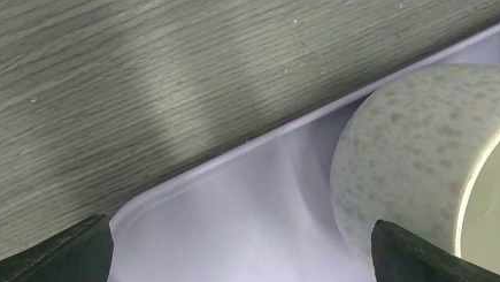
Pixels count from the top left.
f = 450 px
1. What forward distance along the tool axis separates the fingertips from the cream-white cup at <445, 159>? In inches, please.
0.3 inches ahead.
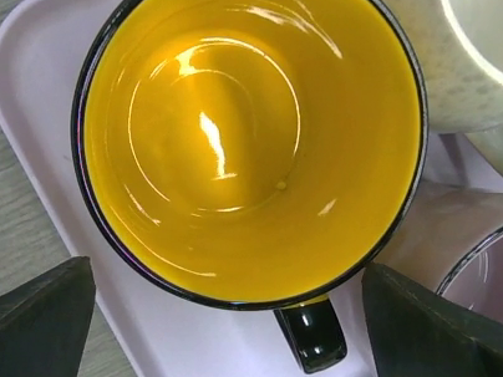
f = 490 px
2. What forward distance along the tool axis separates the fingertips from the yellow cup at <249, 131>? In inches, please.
1.9 inches ahead.
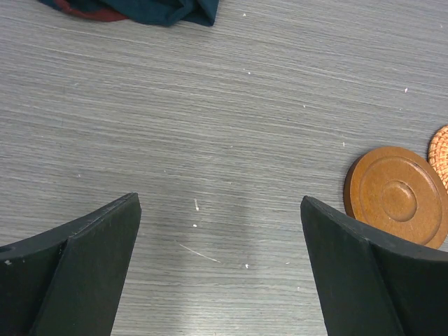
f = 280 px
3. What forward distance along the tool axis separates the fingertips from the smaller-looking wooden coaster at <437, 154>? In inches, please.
4.5 inches ahead.
